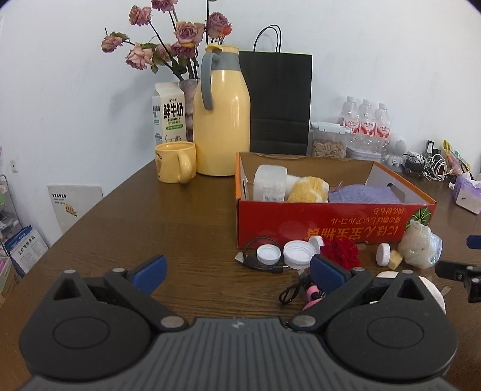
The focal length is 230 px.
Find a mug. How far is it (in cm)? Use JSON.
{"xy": [176, 162], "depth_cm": 45.7}
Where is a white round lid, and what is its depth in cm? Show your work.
Location: (268, 253)
Edge pixels: (256, 254), (280, 254)
Size in pixels = 280 − 256 = 24 px
Physical size ≈ 2.9 cm
Distance = focal length × physical size ÷ size in pixels = 230 × 2.9 ÷ 24 = 27.8 cm
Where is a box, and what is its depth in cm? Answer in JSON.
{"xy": [284, 222], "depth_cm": 26.4}
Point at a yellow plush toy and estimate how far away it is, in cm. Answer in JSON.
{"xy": [308, 189], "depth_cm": 32.8}
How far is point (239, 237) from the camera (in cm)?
27.7
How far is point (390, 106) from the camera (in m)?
0.620
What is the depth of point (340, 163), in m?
0.461
